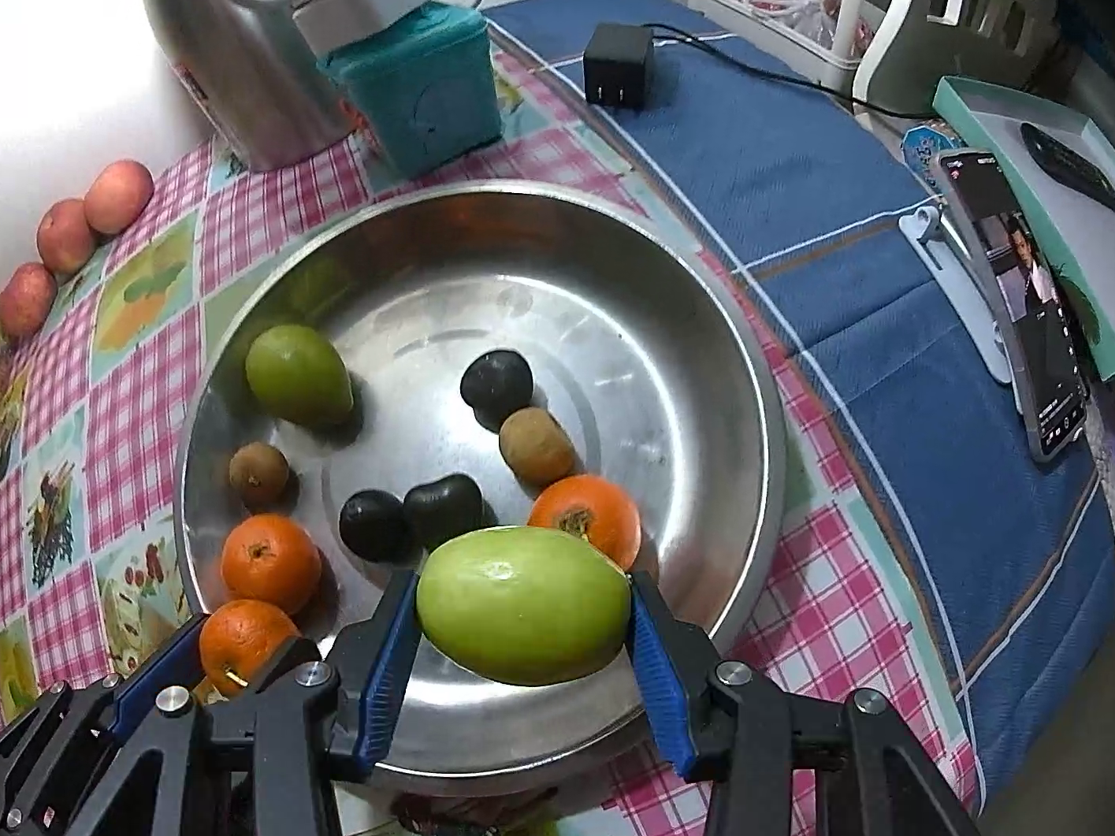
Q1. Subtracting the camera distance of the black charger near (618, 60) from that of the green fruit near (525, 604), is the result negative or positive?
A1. negative

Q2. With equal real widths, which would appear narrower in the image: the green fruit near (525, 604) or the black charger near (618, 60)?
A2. the black charger

